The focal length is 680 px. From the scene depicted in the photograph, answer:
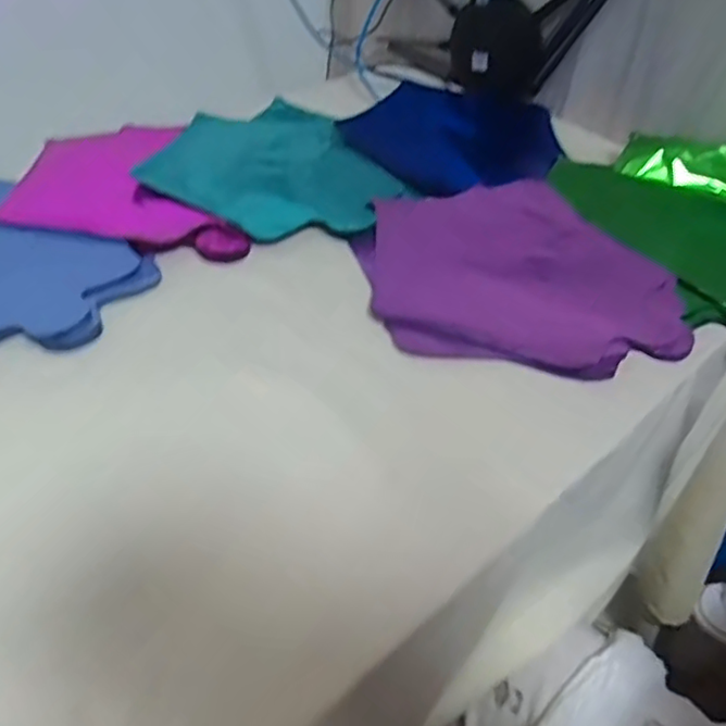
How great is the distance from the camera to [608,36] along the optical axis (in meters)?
0.73

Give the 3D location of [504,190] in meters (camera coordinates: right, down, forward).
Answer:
(0.129, -0.157, 0.614)

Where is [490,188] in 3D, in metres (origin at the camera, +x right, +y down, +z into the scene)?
(0.117, -0.160, 0.619)

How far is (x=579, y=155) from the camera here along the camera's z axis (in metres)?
0.76

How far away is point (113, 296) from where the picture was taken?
0.51 metres

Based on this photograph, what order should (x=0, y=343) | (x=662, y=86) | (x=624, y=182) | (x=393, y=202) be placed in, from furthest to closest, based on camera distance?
(x=662, y=86) → (x=624, y=182) → (x=393, y=202) → (x=0, y=343)

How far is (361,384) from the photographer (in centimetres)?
46.7

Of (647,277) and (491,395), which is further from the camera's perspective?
(647,277)

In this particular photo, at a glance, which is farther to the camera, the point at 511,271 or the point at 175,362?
the point at 511,271

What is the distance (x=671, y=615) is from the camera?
39.70 inches

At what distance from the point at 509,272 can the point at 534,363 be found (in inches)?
4.46

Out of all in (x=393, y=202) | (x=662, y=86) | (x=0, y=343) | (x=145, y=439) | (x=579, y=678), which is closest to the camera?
(x=145, y=439)

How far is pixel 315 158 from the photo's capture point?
0.67 metres

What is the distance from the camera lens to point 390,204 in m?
0.60

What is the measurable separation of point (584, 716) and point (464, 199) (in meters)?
0.42

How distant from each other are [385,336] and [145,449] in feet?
0.60

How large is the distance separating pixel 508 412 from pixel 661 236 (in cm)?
34.4

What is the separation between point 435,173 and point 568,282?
0.18 m

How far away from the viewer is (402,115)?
75.8 centimetres

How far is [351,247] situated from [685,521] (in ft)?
2.19

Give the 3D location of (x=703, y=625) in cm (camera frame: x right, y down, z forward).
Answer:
(50.7, 39.0, 101.6)

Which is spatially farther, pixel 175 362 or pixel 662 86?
pixel 662 86

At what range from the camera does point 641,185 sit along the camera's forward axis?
674mm
